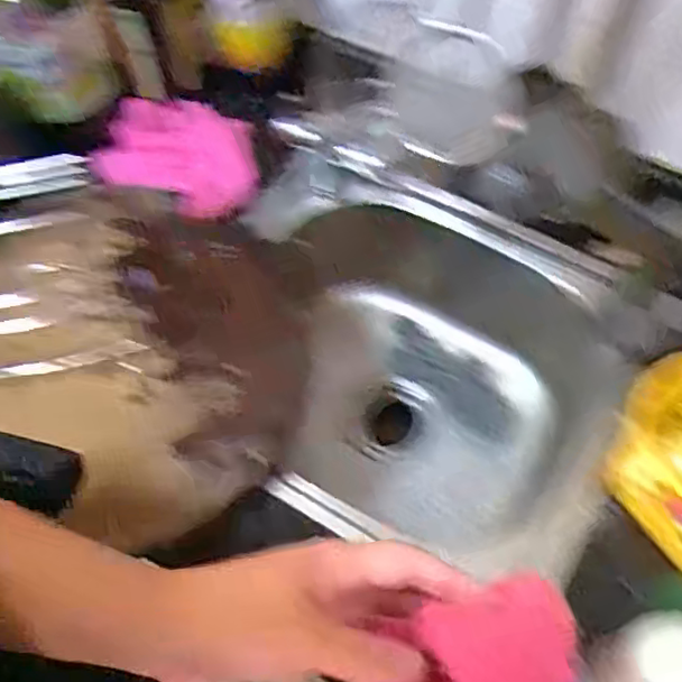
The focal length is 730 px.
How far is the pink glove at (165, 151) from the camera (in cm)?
83.2
